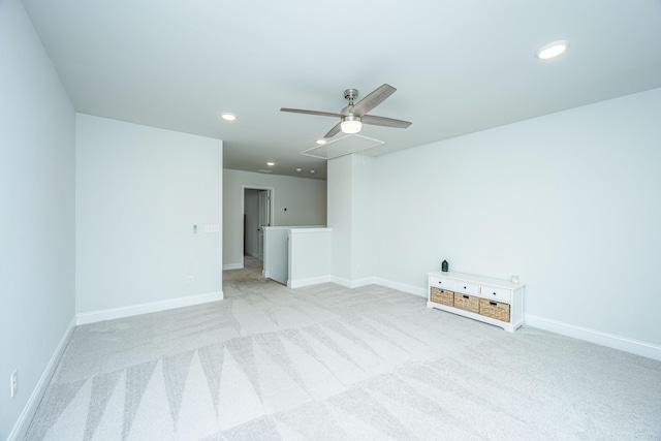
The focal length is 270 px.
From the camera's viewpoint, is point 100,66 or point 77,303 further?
point 77,303

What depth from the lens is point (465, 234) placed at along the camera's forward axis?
409 centimetres

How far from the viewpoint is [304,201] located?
27.6ft

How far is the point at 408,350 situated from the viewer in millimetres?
2701

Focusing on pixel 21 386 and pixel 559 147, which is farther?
pixel 559 147

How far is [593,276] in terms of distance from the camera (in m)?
2.93

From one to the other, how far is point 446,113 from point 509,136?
3.50ft

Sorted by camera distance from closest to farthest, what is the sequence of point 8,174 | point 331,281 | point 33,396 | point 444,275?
point 8,174 → point 33,396 → point 444,275 → point 331,281

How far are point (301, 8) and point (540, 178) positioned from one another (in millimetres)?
3294

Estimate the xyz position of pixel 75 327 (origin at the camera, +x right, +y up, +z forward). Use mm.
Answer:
(-3017, -1273, 3217)

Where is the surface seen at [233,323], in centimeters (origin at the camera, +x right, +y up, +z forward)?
(-120, -128, 338)

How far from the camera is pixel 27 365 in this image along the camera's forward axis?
1779mm

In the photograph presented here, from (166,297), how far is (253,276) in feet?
7.99

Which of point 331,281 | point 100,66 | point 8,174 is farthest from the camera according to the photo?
point 331,281

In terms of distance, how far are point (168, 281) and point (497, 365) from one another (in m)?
4.15

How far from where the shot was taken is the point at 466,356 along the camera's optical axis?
260 cm

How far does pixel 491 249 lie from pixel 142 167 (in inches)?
195

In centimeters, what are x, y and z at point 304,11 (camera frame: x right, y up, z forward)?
(-16, 127, 166)

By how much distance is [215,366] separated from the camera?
2398mm

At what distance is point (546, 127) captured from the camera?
128 inches

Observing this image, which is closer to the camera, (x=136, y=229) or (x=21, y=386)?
(x=21, y=386)

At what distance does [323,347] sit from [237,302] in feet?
6.73

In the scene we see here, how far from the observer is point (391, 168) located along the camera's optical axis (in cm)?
515
